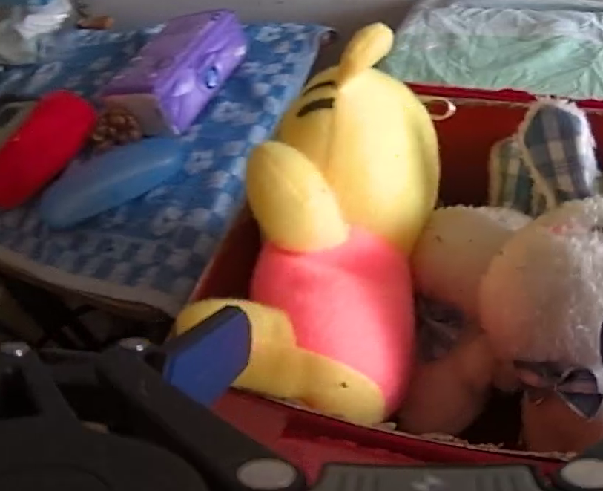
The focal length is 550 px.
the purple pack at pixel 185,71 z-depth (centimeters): 52.9
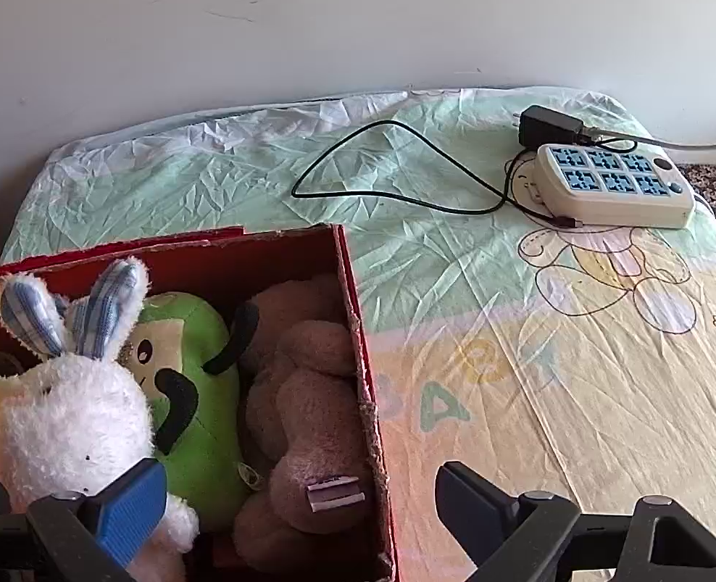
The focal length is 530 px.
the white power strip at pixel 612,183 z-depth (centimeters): 47.4
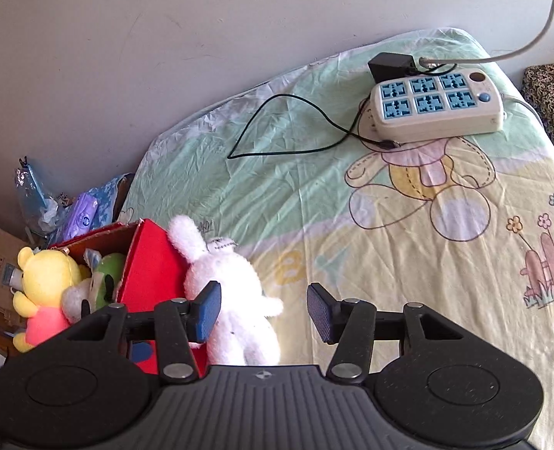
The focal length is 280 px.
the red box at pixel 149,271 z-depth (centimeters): 24.7
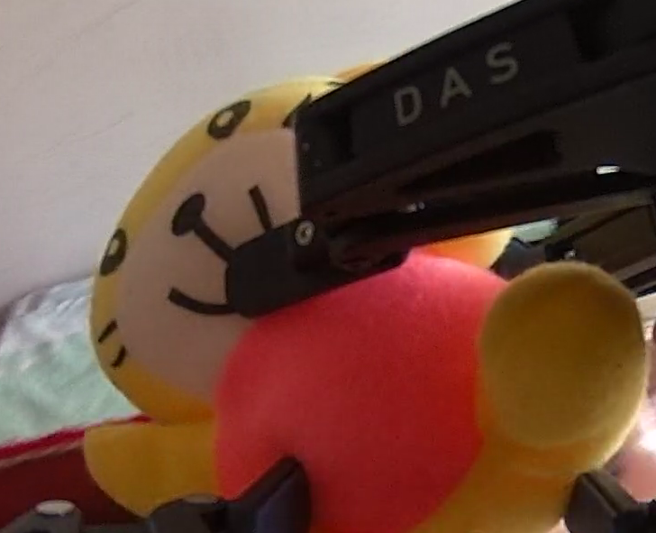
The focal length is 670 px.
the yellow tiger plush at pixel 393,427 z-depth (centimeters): 13.0
